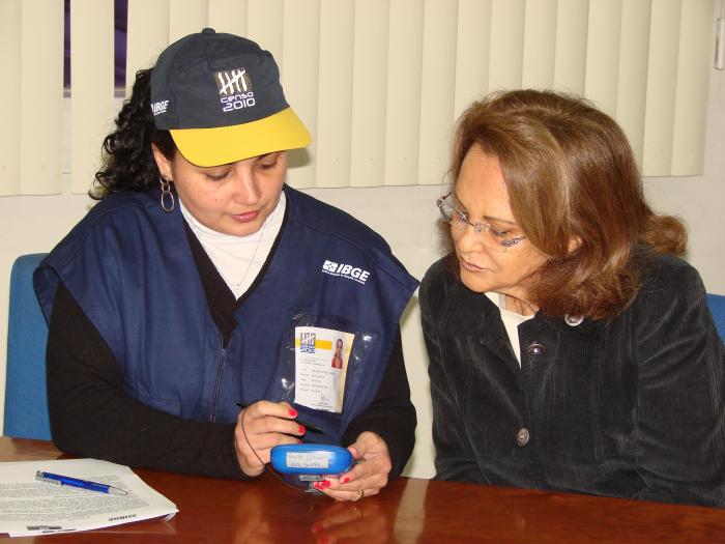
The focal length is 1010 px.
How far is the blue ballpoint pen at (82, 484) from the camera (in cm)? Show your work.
Edge pixels: (36, 474), (128, 493)
True size across the view ≈ 16.1 cm
Apparent size = √((128 - 36)² + (493 - 474)²) = 94 px
Distance = focal length × true size / apparent size = 1010 × 16.1 / 94 = 173.0 cm
